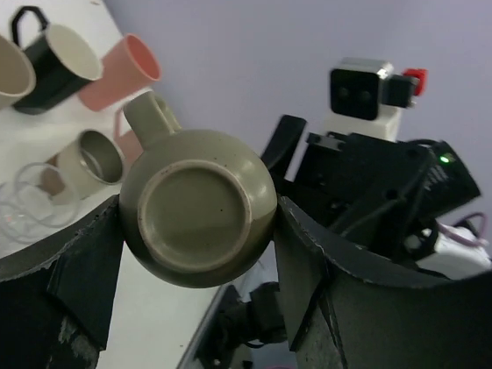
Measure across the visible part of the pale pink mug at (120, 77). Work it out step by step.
Actual span ≈ 14.5 cm
Edges: (88, 107), (150, 50)
Apparent span = √((150 - 88)² + (107 - 50)²) = 84 px
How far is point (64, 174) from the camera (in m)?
0.403
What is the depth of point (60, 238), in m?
0.110
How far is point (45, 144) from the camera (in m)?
0.459
